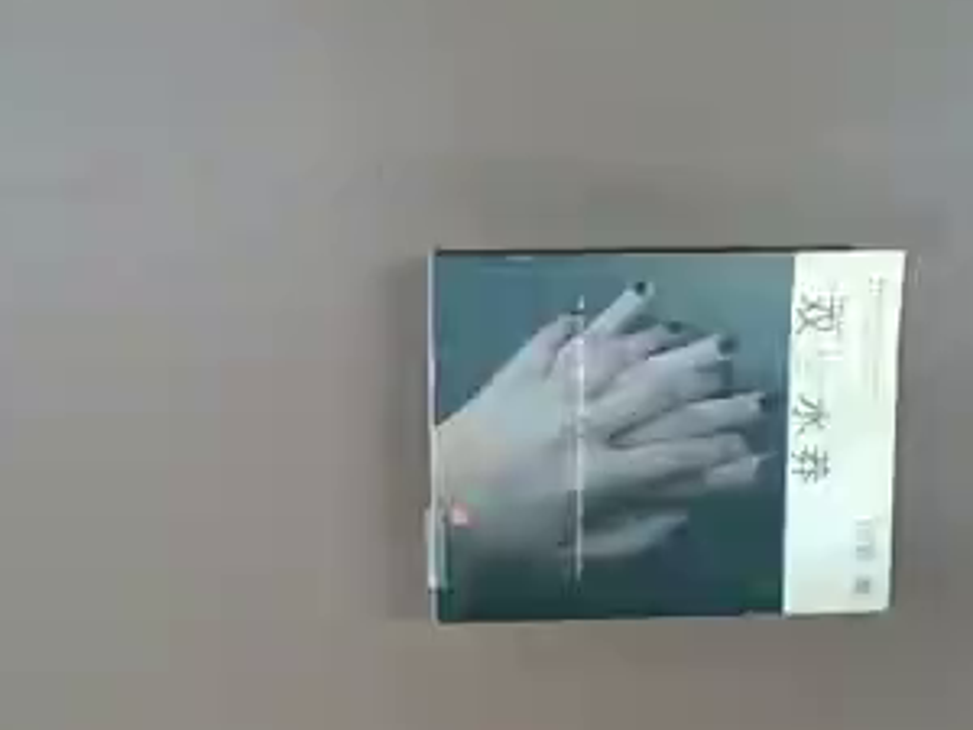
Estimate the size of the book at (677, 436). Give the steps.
Physical size ~ 21.1 cm
Endpoints: (432, 436), (896, 436)
Size in the image = 896 - 432 = 464 px
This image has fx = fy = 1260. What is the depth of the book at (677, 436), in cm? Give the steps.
Distance from the camera = focal length * physical size / size in the image = 1260 * 21.1 / 464 = 57.3 cm
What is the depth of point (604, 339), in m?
0.553
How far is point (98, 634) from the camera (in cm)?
60.8
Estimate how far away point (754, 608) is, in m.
0.577
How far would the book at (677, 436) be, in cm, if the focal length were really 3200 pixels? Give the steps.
Distance from the camera = focal length * physical size / size in the image = 3200 * 21.1 / 464 = 145.5 cm
